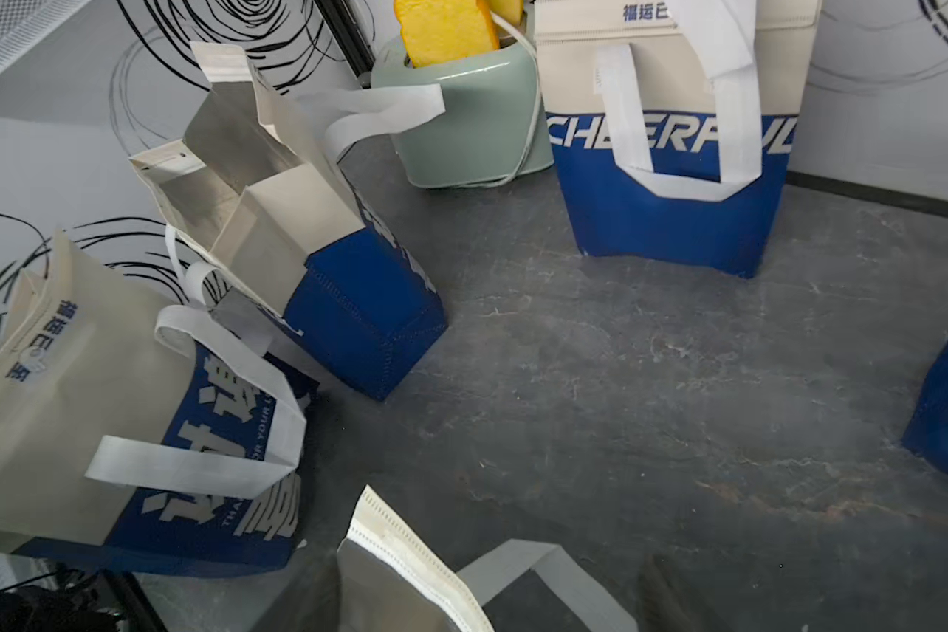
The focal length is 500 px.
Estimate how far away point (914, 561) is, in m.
0.35
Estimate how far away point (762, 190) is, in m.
0.40
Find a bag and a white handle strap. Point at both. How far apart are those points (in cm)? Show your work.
Bag: pixel (661, 54), depth: about 35.1 cm
White handle strap: pixel (135, 463), depth: about 33.5 cm
Offset across the image: about 44.9 cm
Depth offset = 35.1 - 33.5 = 1.6 cm
Total distance = sqrt(offset across the image^2 + depth offset^2) = sqrt(44.9^2 + 1.6^2) = 44.9 cm
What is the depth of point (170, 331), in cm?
35.9
